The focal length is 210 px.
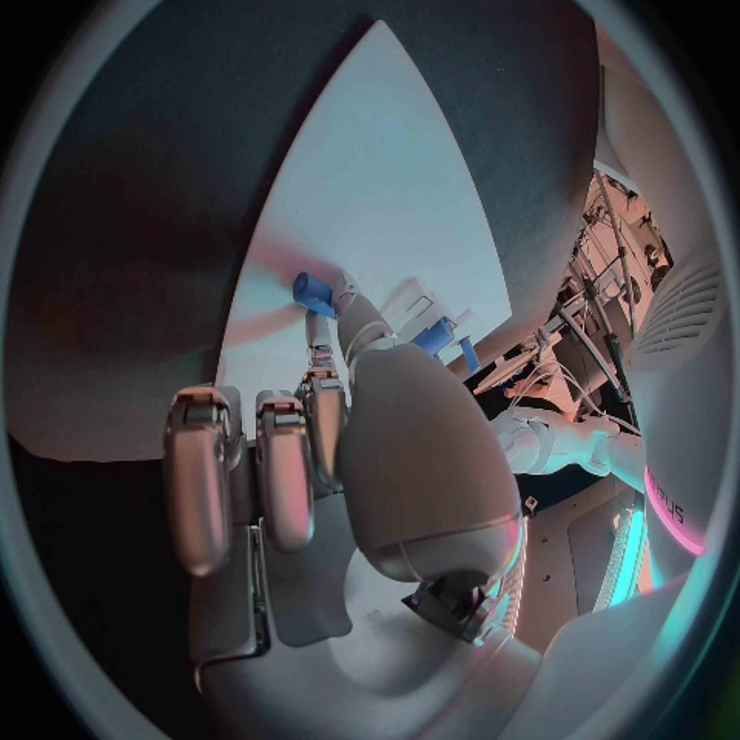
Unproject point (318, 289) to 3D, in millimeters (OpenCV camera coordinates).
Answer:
(-26, -37, 113)

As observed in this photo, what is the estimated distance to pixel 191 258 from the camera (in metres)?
0.073

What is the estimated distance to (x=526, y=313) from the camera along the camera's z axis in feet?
1.189

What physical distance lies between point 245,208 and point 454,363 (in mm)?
438

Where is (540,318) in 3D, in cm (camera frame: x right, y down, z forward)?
(50.1, -11.7, 45.9)

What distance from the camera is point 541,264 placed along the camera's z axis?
207 millimetres

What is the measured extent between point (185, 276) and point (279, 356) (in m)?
0.091

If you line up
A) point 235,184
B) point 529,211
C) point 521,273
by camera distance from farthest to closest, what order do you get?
point 521,273 > point 529,211 > point 235,184

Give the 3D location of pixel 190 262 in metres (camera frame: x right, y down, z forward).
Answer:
(-0.085, -0.042, 0.075)

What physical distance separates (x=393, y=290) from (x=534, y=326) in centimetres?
60.1

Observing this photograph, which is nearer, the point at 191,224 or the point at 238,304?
the point at 191,224

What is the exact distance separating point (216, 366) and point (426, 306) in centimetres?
17.0

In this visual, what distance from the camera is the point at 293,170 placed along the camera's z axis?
65 mm

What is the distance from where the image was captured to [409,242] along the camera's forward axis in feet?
0.389

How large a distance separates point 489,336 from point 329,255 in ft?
1.251

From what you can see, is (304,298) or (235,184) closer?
(235,184)

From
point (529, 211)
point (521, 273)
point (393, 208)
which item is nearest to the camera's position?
point (393, 208)

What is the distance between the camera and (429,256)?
0.441ft

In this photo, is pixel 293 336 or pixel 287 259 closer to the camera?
pixel 287 259

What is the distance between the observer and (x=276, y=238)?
0.086m

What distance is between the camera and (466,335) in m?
0.276

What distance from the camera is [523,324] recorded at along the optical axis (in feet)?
1.393

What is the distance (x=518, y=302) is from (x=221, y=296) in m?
0.398
